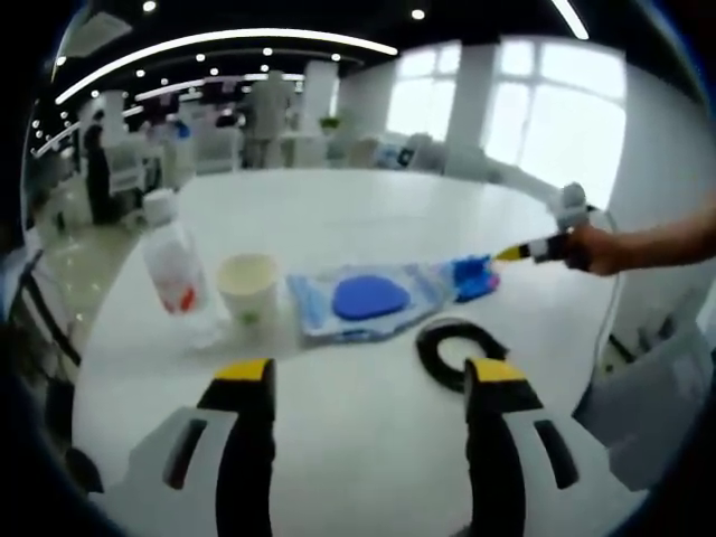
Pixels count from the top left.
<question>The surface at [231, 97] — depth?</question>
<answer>200 centimetres</answer>
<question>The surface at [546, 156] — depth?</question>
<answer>173 centimetres</answer>
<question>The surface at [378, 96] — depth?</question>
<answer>403 centimetres</answer>
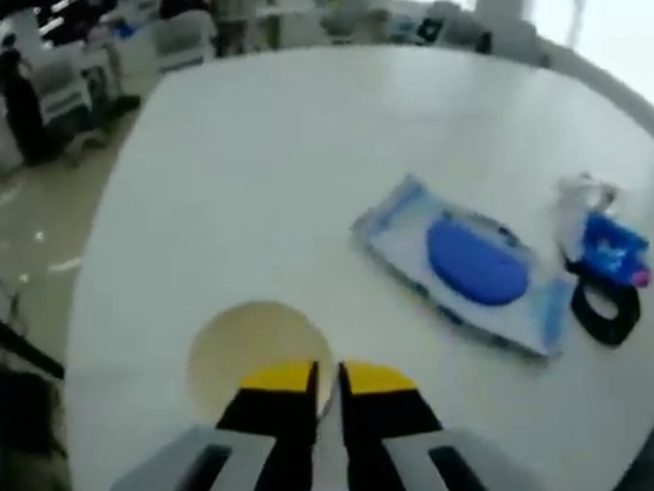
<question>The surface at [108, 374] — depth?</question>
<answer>17 centimetres</answer>
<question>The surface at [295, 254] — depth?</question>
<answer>25 centimetres</answer>
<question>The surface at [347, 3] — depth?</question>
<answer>177 centimetres</answer>
